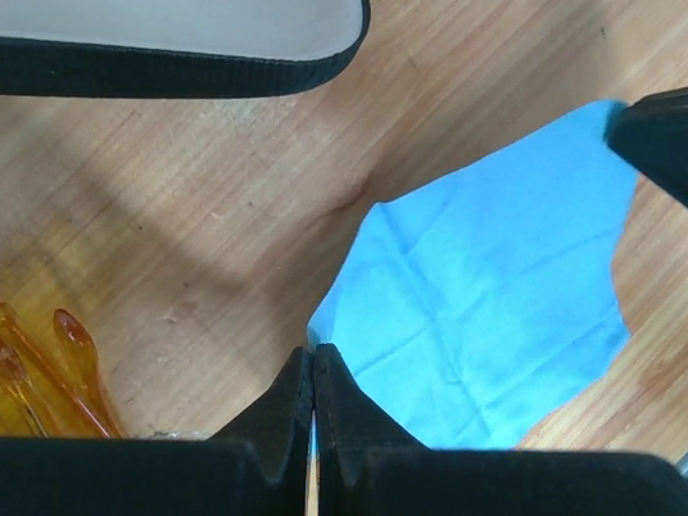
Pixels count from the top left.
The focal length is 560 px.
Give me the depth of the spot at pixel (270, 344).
About 17.4 centimeters.
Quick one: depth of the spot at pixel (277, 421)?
The spot at pixel (277, 421) sits about 8.7 centimeters away.
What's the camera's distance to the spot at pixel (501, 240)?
I'd estimate 18.7 centimeters.
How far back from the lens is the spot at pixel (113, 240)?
Maybe 14.4 centimeters.
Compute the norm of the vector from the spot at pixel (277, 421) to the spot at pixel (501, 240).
About 12.2 centimeters apart.
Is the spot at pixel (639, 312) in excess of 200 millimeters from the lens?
yes
